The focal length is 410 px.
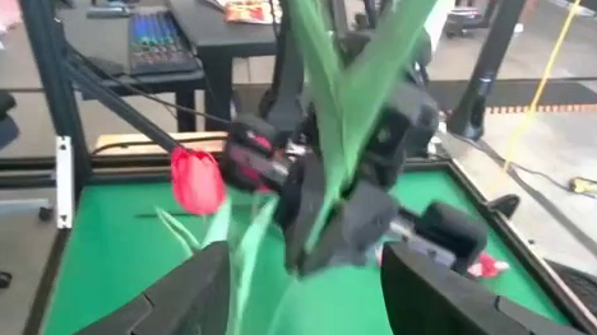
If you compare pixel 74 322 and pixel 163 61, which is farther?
pixel 163 61

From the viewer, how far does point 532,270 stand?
2.189 feet

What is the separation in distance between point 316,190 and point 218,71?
0.869 m

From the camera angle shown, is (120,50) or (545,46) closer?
(120,50)

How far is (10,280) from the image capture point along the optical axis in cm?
150.1

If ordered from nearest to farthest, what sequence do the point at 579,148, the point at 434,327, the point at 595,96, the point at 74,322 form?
the point at 434,327
the point at 74,322
the point at 579,148
the point at 595,96

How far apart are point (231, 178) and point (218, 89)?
31.94 inches

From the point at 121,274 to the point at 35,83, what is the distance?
2.889 meters

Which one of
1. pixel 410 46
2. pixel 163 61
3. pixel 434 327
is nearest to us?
pixel 434 327

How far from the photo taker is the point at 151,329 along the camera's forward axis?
0.059 metres

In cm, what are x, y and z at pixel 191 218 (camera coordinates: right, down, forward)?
(-18.3, 8.8, 69.1)

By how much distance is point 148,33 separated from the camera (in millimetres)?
1172

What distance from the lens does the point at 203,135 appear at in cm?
90.4

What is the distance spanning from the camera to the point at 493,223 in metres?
0.755

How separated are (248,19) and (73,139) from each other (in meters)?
0.620

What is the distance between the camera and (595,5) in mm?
5372

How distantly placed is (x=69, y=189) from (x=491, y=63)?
2.647 m

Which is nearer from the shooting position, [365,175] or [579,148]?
[365,175]

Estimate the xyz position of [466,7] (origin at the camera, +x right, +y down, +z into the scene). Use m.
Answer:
(1.830, -1.757, 4.731)

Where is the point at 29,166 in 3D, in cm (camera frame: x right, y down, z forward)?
(-50.7, -0.3, 73.8)

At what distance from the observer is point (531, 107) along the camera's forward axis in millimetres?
3159

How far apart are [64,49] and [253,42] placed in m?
0.514

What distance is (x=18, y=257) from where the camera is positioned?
62.86 inches
